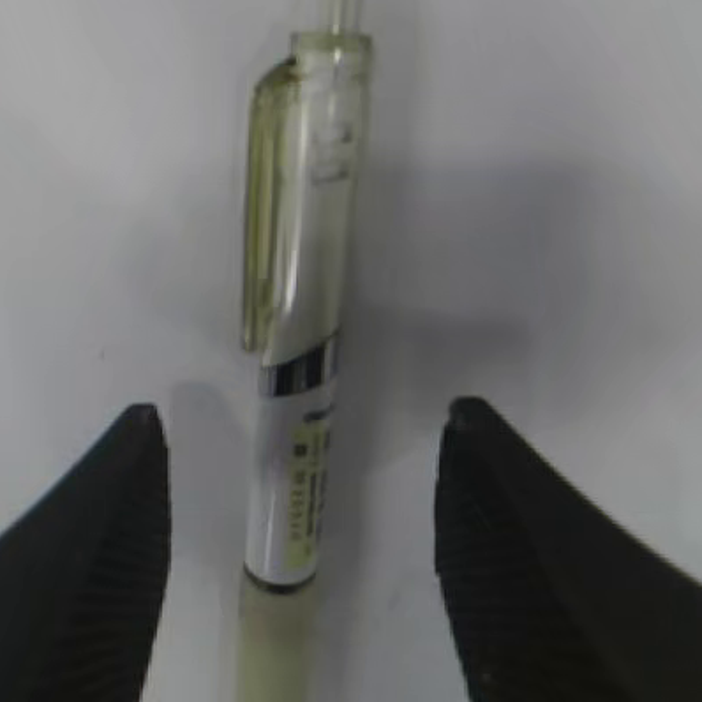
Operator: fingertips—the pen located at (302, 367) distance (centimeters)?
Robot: 0.9 centimeters
